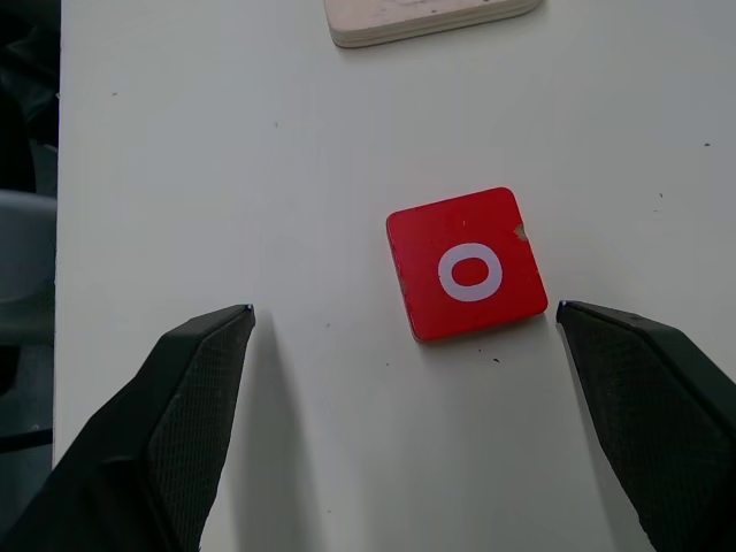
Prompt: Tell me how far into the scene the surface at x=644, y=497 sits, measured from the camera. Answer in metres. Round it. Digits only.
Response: 0.07

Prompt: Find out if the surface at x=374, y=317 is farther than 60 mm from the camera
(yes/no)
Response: yes

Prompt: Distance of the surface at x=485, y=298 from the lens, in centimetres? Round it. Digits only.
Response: 11

